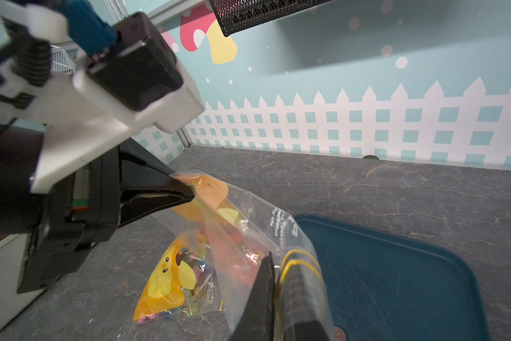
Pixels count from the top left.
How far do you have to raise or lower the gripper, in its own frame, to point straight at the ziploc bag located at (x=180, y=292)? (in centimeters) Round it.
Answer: Down: 23cm.
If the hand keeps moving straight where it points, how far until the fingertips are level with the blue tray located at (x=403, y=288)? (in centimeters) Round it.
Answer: 11cm.
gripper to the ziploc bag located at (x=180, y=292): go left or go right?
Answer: Left.
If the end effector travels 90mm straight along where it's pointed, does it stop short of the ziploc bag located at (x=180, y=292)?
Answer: Yes.
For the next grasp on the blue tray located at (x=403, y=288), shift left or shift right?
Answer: Right.
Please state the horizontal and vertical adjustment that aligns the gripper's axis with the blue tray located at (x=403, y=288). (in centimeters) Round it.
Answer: Right: 17cm; down: 18cm.
